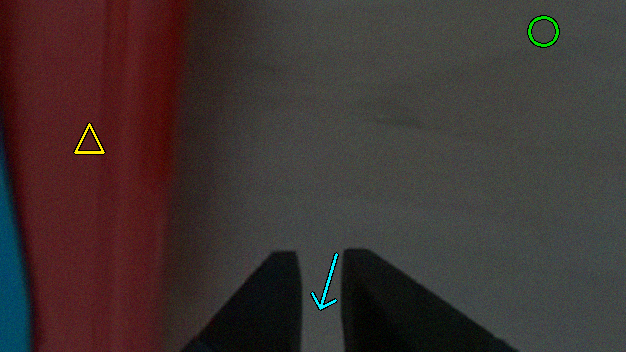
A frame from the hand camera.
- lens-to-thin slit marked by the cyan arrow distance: 5.6 in
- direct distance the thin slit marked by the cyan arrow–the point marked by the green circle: 2.7 in
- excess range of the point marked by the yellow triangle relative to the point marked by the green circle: 0.9 in
